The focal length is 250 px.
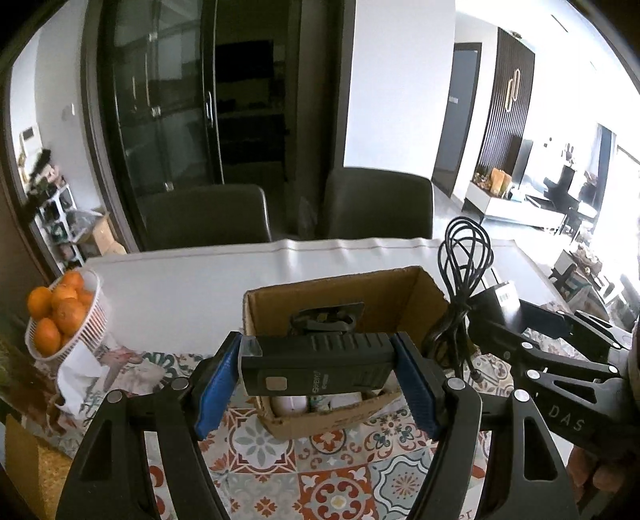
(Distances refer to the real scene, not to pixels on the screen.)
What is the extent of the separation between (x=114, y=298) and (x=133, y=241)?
141.8 cm

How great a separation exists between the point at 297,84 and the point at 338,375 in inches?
60.83

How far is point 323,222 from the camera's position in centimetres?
79.9

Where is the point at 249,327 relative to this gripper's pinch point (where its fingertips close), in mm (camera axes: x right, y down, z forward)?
(-73, 25, 124)

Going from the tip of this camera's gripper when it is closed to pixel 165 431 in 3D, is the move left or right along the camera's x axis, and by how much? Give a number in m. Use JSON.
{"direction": "left", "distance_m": 0.044}

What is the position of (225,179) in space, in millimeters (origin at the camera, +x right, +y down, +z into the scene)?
(-1087, -1095, 2635)

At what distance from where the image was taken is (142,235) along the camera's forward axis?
1.513m

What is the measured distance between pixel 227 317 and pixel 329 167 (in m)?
1.291

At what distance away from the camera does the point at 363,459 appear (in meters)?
0.259

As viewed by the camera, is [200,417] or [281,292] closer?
[200,417]

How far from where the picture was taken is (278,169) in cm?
289.6

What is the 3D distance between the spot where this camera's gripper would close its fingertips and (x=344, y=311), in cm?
2.2

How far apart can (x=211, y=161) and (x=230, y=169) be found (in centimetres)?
188.1

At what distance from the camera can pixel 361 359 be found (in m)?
0.104

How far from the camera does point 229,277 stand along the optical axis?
1.657ft

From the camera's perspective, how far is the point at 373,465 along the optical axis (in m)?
0.251

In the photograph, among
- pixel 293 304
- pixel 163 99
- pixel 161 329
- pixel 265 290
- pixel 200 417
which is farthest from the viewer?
pixel 163 99

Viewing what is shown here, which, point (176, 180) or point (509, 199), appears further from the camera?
point (509, 199)

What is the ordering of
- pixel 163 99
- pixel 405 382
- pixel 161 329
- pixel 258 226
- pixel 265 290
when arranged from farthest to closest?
pixel 163 99
pixel 258 226
pixel 161 329
pixel 265 290
pixel 405 382

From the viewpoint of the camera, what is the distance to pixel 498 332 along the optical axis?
11.2 cm

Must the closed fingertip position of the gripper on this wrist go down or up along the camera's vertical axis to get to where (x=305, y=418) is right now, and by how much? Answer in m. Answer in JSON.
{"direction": "down", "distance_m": 0.087}

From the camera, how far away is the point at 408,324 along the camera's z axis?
1.201 feet

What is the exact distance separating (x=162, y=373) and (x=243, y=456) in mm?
181

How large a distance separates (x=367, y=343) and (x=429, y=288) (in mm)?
230

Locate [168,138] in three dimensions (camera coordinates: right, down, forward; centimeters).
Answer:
(-88.6, -79.5, 110.9)

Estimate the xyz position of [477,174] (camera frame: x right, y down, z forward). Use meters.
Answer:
(1.794, -1.095, 2.168)

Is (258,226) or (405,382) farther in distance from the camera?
(258,226)
